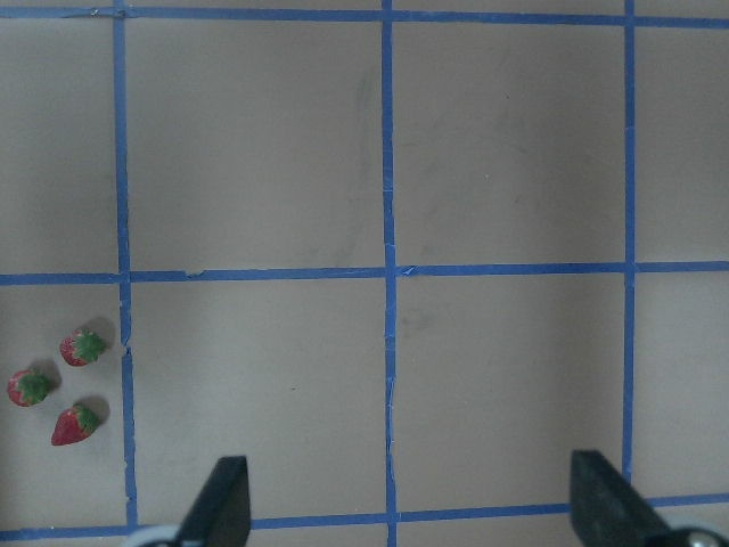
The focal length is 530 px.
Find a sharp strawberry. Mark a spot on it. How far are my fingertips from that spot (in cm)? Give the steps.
Where the fingertips would meet: at (406, 465), depth ≈ 16.0 cm
Sharp strawberry: at (29, 386), depth ≈ 45.3 cm
Forward = object depth − fingertip depth = 45.3 − 16.0 = 29.3 cm
Right of the fingertips ≈ -30.3 cm
Down from the fingertips ≈ 3.8 cm
Distance = √(forward² + right² + down²) = √(29.3² + (-30.3)² + 3.8²) = 42.3 cm
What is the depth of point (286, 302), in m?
0.49
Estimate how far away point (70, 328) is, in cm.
48.0
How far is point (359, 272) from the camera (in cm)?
49.9
